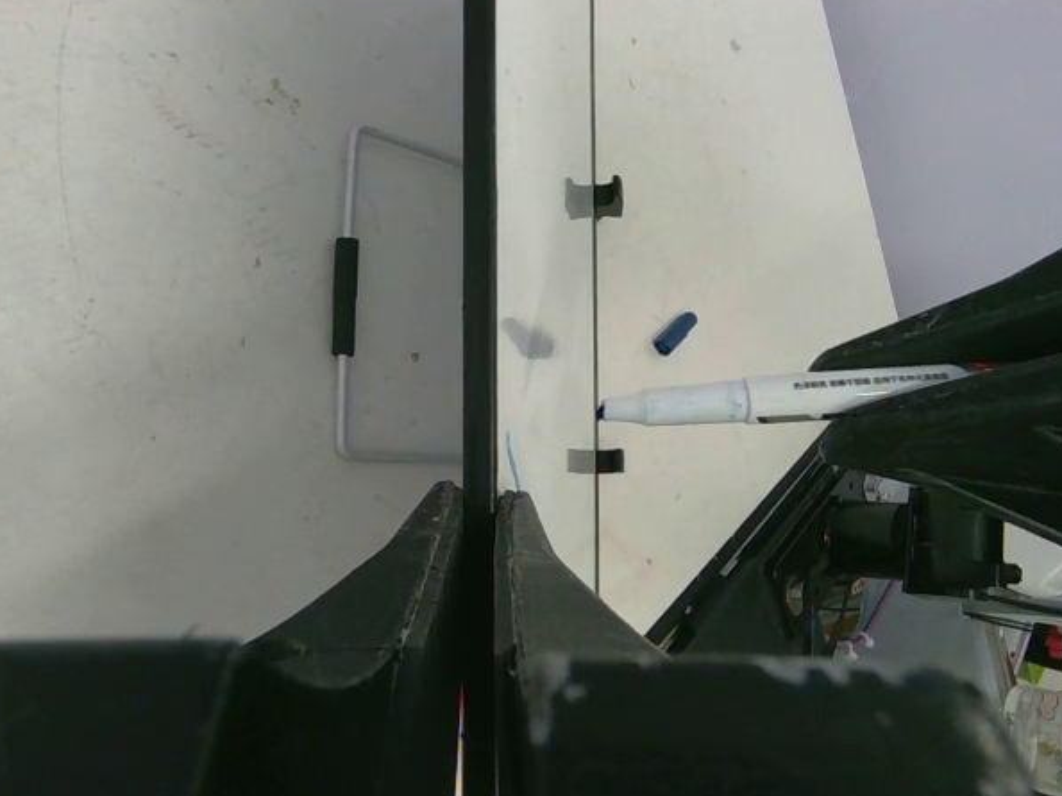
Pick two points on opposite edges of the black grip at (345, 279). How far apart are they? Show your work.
Physical size ≈ 5.2 cm
Edges: (342, 353), (347, 239)
Size in the image = √((347 - 342)² + (353 - 239)²) = 114 px
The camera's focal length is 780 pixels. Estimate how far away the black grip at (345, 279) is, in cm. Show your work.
Depth = focal length · physical size / size in the image = 780 · 5.2 / 114 = 35.6 cm
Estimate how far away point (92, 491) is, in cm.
27.2
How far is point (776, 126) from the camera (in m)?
0.624
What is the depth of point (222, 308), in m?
0.308
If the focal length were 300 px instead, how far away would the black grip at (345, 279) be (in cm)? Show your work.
Depth = focal length · physical size / size in the image = 300 · 5.2 / 114 = 13.7 cm
